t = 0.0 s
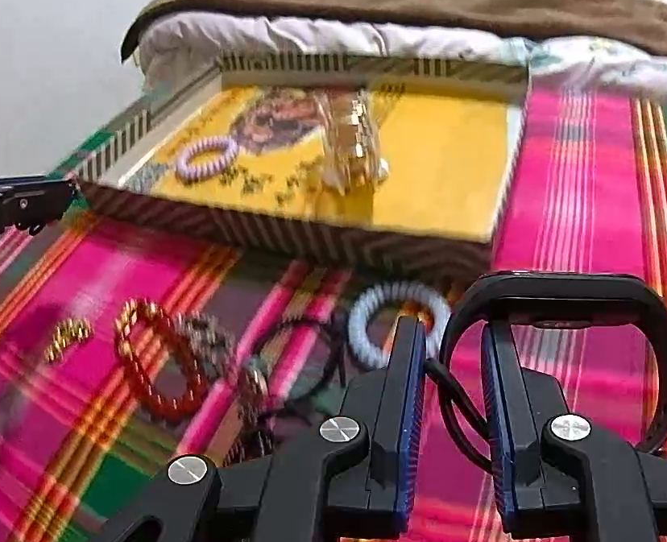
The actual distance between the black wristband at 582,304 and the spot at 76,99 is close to 165.3 centimeters.
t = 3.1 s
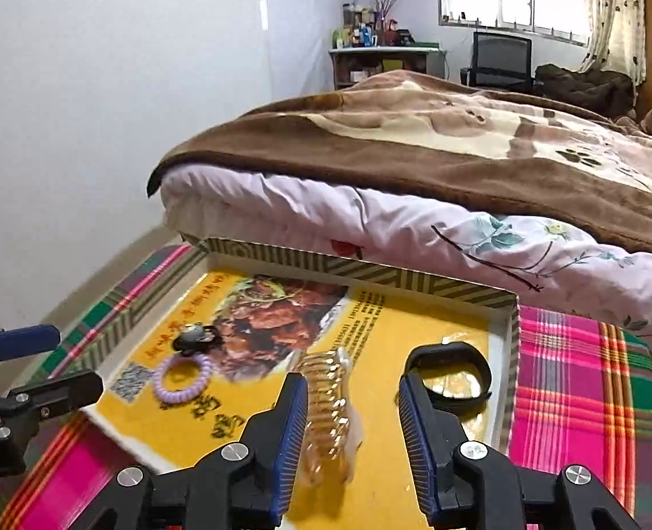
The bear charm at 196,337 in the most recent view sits 26.9 centimeters from the camera.
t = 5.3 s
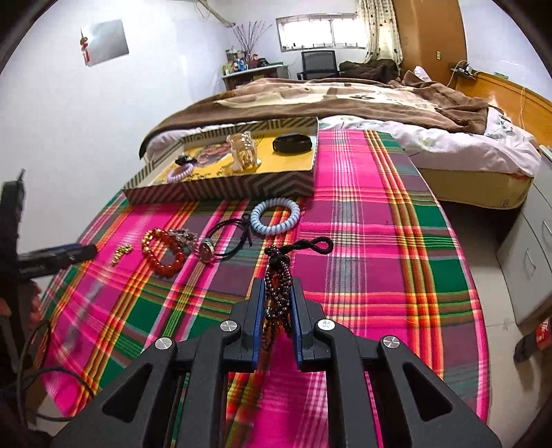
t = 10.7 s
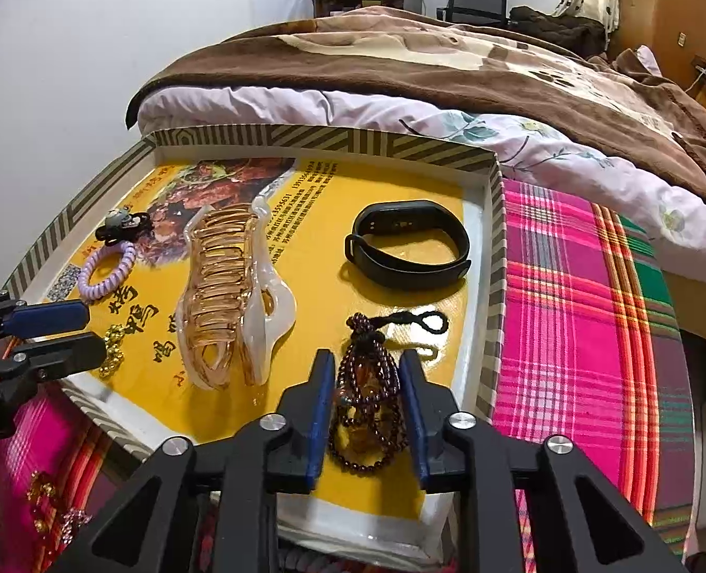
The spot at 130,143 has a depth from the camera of 109.3 centimeters.
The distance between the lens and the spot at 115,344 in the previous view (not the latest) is 13.7 centimeters.
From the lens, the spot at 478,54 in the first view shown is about 61.4 centimeters away.
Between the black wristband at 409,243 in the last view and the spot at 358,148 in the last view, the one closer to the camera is the black wristband at 409,243 in the last view.
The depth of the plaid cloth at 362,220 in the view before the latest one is 20.3 centimeters.
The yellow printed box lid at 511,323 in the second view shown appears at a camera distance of 25.2 centimeters.
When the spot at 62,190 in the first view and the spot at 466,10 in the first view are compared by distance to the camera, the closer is the spot at 62,190 in the first view.
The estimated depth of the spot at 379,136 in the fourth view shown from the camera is 21.3 centimeters.
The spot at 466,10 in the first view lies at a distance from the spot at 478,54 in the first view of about 16.0 centimeters.
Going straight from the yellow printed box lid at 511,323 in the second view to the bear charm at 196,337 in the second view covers 25.5 centimeters.
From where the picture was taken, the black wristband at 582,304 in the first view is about 11.6 centimeters away.
